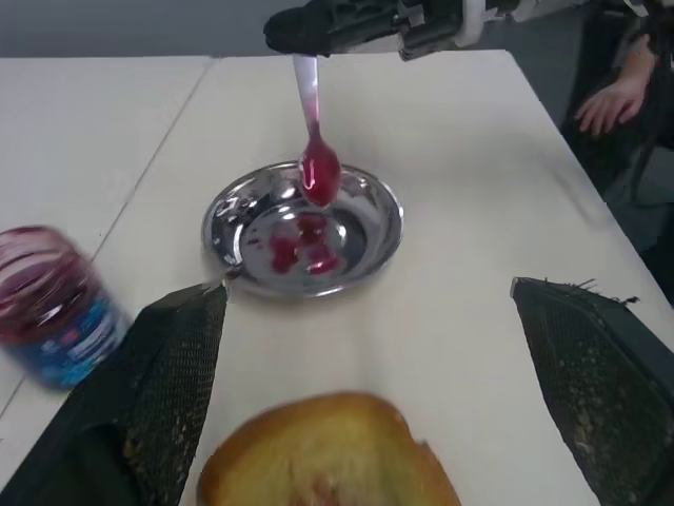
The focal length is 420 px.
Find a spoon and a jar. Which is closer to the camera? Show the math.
Spoon: at (321, 169), depth ≈ 26.6 cm
Jar: at (61, 324), depth ≈ 20.2 cm
Depths: 20.2 < 26.6
Closer: jar
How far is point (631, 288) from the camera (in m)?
0.274
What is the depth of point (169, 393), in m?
0.067
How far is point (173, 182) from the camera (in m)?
0.370
